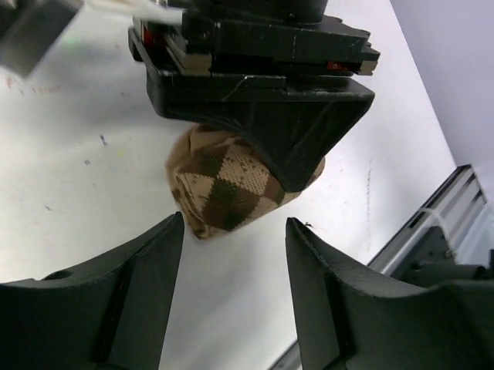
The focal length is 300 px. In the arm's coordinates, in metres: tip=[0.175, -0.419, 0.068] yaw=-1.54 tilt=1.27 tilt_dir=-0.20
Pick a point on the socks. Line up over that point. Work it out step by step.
Socks: pixel (224, 189)
Spot straight below the gripper: (213, 228)
Gap right in the picture ≈ 0.000 m
Gap up in the picture ≈ 0.020 m
Picture right, in the arm's axes = (cos(yaw), sin(yaw)) = (cos(-1.54), sin(-1.54)) = (0.031, -1.000)
Picture up, in the arm's axes = (-sin(yaw), cos(yaw)) = (1.000, 0.031)
Move = gap right · picture right + gap up · picture up = 0.000 · (0.031, -1.000) + 0.020 · (1.000, 0.031) = (0.020, 0.001) m
Goal = tip + move = (0.175, -0.419) + (0.020, 0.001) = (0.195, -0.418) m
Distance to move = √(0.020² + 0.001²) = 0.02002 m
Lined up before moving (within 0.02 m)? 0.02002 ≥ 0.02, so no
